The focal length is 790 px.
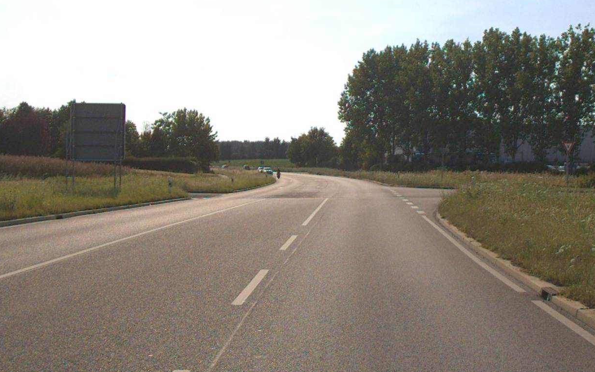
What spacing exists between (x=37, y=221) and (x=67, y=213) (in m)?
2.65

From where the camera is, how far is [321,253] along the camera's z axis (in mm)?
14253

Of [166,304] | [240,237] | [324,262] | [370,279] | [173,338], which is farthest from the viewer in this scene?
[240,237]

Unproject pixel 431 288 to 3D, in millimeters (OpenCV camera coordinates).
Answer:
(1716, 1265, 10068)

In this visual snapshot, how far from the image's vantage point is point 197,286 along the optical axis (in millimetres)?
10271

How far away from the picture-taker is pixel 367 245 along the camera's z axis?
52.1 ft

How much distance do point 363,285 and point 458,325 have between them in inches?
111

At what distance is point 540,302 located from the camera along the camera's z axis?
912 cm

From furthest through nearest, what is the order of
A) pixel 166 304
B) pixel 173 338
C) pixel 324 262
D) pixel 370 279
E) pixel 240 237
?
pixel 240 237 → pixel 324 262 → pixel 370 279 → pixel 166 304 → pixel 173 338

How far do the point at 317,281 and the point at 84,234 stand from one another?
860cm

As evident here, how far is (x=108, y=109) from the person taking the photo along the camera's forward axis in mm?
37027

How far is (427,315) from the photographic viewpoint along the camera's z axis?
27.7 ft

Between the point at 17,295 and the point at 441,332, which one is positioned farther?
the point at 17,295

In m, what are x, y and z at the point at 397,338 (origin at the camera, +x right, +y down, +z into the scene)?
(0.91, 1.32, 7.13)

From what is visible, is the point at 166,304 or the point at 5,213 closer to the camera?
the point at 166,304

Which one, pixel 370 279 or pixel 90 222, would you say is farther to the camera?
pixel 90 222

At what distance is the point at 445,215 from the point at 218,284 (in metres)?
13.5

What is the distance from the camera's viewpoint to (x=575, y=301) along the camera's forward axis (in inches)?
344

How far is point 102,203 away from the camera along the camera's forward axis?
1088 inches

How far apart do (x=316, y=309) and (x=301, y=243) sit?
24.5ft

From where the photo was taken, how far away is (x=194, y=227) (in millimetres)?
20215

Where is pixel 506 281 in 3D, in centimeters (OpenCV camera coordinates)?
(291, 126, 1084)

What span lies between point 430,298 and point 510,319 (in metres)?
1.39
